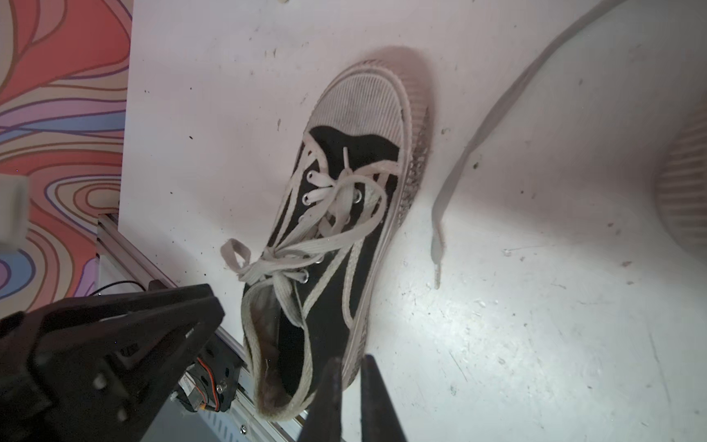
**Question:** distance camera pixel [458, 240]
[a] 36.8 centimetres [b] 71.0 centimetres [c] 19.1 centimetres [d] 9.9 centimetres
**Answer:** [c] 19.1 centimetres

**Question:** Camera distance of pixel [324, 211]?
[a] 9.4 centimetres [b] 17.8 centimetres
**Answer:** [b] 17.8 centimetres

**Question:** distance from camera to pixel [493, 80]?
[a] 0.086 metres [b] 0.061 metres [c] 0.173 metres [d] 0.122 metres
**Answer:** [c] 0.173 metres

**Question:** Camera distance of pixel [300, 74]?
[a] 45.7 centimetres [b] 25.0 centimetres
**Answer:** [b] 25.0 centimetres

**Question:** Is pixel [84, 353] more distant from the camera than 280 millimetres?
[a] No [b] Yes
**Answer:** [a] No

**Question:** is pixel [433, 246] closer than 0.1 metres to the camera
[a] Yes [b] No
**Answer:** [b] No

